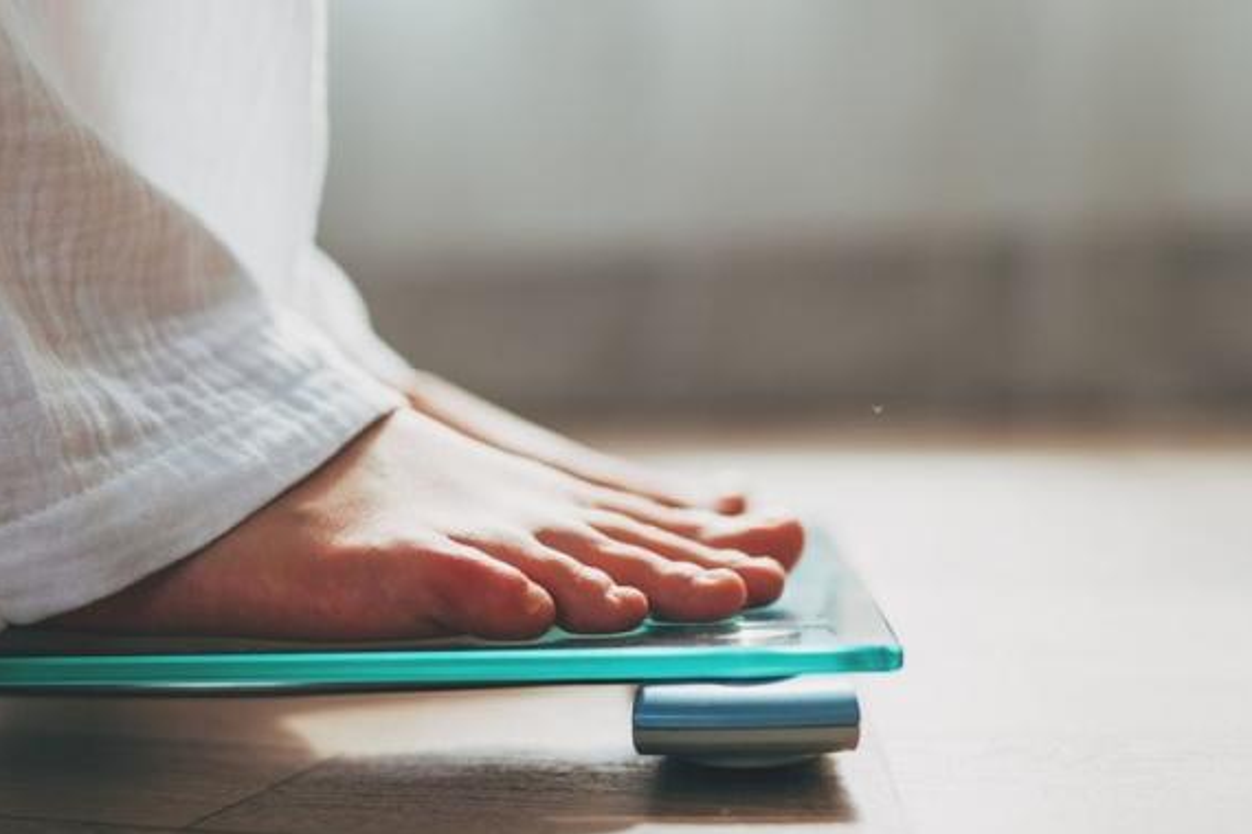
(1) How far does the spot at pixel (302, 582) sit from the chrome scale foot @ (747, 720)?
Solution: 11.2 cm.
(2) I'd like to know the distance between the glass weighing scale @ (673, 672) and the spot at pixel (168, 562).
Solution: 12.5 cm.
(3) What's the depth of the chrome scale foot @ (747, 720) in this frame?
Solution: 49.9 cm.
